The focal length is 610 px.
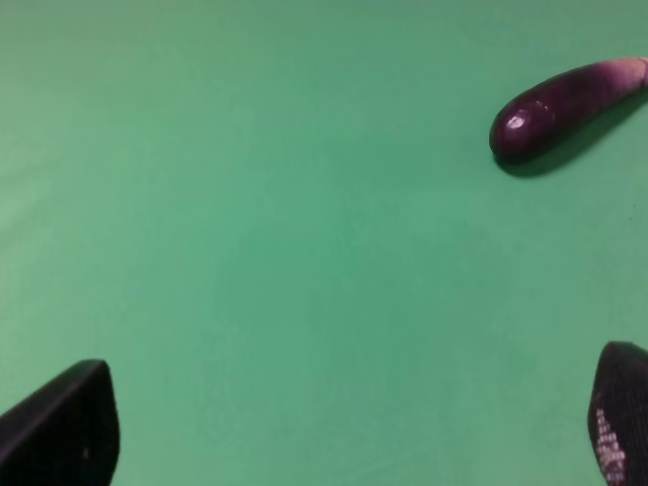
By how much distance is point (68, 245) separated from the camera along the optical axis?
41.1 cm

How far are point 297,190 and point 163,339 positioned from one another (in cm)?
13.6

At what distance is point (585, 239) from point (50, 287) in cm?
34.8

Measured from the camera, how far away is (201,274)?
398 millimetres

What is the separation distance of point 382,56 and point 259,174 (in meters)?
0.151

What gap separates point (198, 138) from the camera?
0.458 m

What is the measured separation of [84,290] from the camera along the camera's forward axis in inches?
15.49

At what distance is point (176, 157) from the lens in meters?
0.449

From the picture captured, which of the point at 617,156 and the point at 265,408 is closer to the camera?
the point at 265,408

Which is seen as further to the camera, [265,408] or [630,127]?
[630,127]

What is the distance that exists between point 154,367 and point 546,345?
234 mm

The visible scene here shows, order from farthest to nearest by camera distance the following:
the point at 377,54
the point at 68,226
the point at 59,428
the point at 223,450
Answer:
the point at 377,54, the point at 68,226, the point at 223,450, the point at 59,428

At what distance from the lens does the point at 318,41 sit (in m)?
0.511

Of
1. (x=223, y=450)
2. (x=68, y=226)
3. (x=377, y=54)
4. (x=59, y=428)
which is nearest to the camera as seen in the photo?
(x=59, y=428)

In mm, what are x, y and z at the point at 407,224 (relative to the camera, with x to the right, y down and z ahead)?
(58, -11, 417)

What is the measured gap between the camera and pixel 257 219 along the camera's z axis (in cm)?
42.0

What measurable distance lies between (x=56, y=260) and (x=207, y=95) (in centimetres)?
16.9

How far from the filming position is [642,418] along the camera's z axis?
0.324 feet

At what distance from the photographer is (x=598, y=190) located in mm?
429

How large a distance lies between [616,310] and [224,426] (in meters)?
0.246

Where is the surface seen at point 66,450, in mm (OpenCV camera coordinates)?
(-39, 32, 95)

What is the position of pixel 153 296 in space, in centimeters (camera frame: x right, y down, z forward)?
(-10.7, 3.6, 39.1)

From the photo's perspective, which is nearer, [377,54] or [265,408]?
[265,408]
